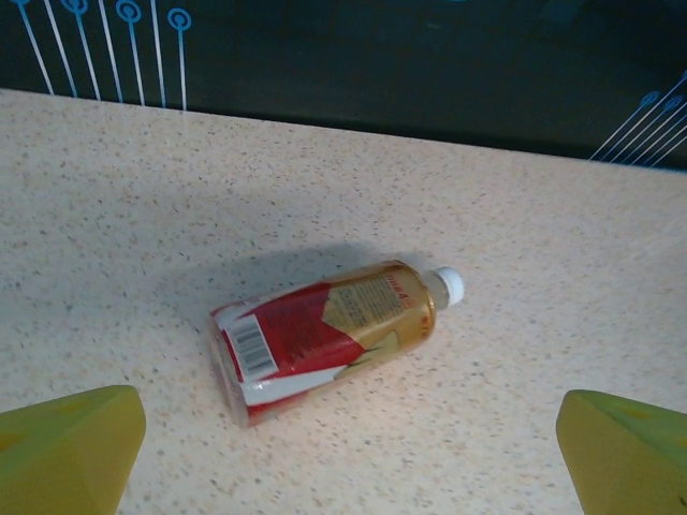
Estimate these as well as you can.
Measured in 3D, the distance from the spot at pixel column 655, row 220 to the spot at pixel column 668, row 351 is 18.3 centimeters.
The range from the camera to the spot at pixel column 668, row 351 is 39.0 centimeters.
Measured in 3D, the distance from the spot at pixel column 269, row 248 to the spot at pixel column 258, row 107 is 15.7 centimeters.
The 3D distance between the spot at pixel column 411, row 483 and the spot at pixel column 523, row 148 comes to 40.9 centimeters.
